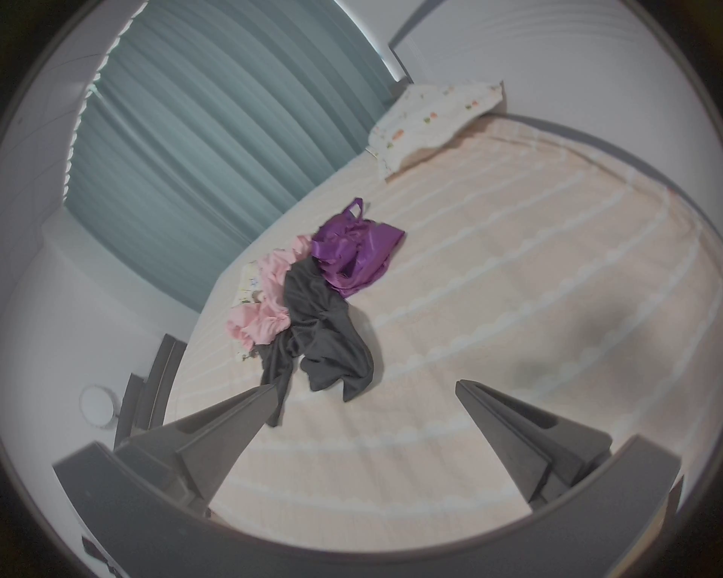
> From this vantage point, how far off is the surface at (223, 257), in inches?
It's roughly 69.1 in from the lens.
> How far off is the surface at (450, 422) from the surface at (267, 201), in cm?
~175.3 cm
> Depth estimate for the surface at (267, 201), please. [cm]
Depth: 143.1 cm.
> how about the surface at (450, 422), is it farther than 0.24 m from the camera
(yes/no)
No
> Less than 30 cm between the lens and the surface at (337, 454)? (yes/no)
Yes
